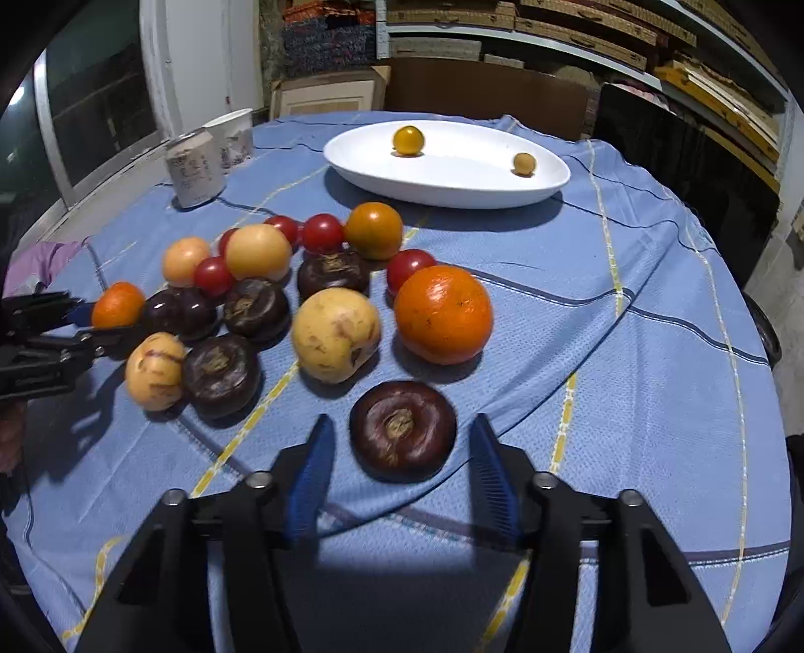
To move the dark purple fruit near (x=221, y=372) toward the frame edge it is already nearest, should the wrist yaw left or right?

right

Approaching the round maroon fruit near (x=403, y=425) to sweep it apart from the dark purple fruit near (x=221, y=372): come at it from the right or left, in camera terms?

left

